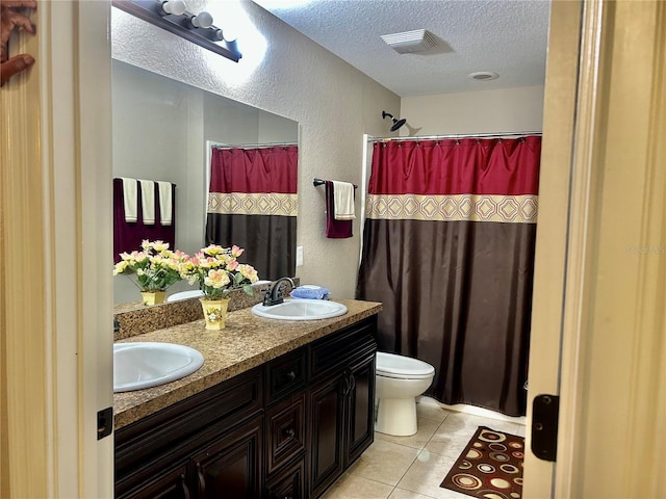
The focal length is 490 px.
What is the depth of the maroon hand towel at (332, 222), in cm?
306.3
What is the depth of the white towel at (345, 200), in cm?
314.8
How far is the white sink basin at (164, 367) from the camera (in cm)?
165.6
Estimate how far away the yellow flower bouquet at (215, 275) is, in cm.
206.2
